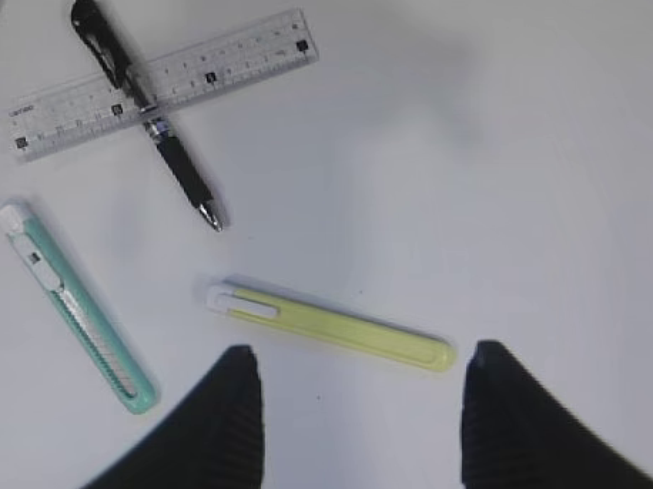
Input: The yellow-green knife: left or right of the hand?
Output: Left!
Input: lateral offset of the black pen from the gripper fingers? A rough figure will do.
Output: Something like 10 cm to the left.
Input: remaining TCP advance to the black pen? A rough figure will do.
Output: Around 25 cm to go.
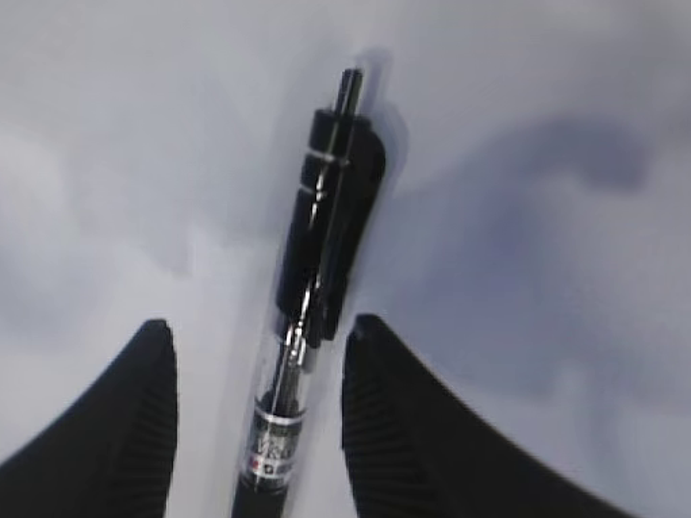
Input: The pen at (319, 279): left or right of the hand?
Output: Right!
